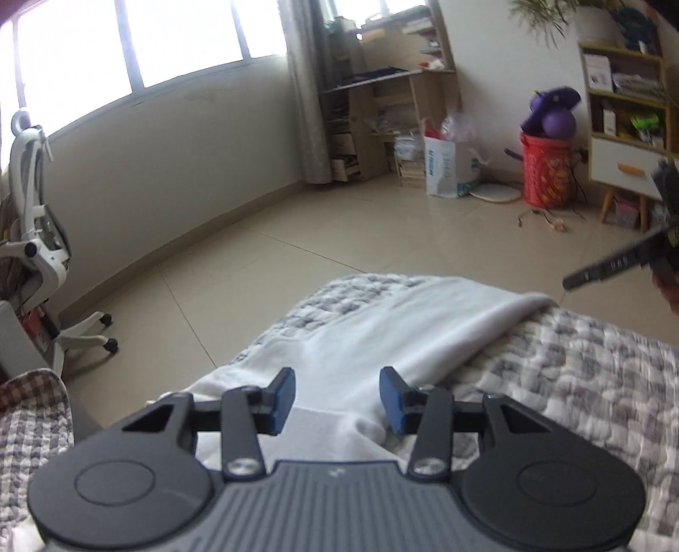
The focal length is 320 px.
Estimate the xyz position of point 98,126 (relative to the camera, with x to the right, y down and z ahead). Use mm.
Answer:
(-1397, -1015, 1256)

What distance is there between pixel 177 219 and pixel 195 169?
340 millimetres

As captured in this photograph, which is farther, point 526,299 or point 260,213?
point 260,213

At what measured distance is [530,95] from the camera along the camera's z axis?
111.7cm

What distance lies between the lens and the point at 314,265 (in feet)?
4.171

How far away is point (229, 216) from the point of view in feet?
6.537

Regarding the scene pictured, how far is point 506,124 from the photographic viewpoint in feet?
4.402

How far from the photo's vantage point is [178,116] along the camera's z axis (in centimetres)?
155.1

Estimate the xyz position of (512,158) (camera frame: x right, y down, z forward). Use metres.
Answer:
(0.972, -0.779, 1.426)

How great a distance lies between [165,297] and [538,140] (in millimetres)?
1862

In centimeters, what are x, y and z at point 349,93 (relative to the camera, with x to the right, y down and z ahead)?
(8.7, -140.3, 183.6)

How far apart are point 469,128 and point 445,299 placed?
151.2cm

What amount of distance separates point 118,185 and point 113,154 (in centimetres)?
20.3

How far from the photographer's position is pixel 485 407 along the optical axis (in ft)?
0.278

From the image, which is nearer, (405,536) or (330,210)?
(405,536)

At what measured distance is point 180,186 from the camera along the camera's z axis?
5.684 feet

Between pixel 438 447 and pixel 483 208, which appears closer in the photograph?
pixel 438 447

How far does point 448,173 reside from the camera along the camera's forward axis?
4.862ft

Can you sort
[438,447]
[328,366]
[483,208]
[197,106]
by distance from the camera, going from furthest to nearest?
[197,106] > [483,208] > [328,366] > [438,447]

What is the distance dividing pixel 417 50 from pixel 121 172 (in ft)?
6.457

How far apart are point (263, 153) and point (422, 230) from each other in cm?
130.7

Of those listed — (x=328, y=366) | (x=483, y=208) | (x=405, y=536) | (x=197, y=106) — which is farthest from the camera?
(x=197, y=106)

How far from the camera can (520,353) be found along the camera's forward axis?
198 millimetres
